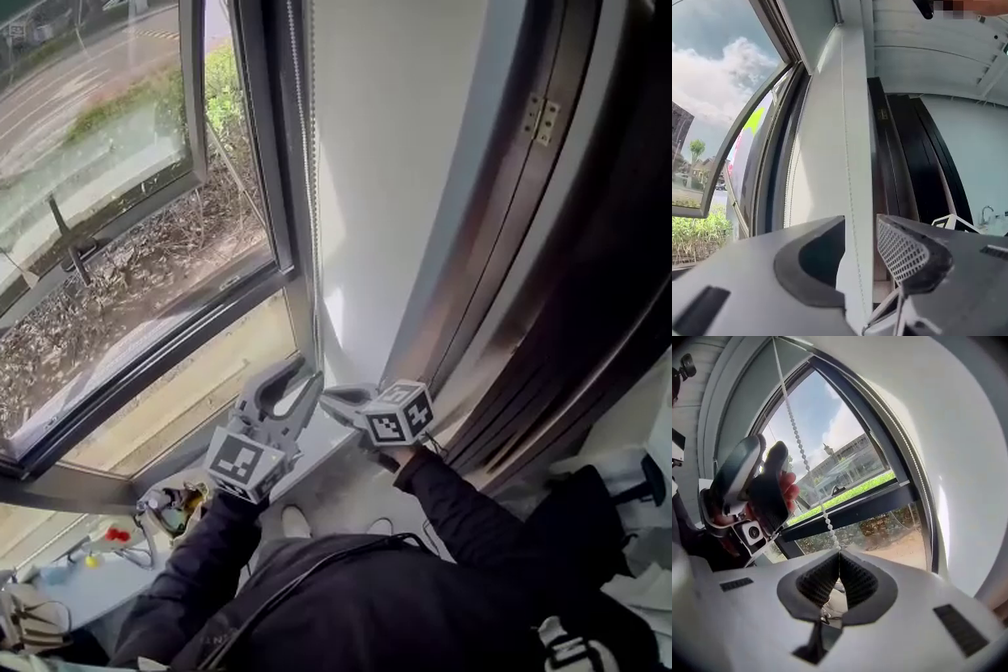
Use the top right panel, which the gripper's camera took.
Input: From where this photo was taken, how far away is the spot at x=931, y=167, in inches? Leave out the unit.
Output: 16.5
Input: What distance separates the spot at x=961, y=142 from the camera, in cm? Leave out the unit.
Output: 109.7
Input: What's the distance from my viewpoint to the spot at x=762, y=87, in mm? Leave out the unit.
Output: 433
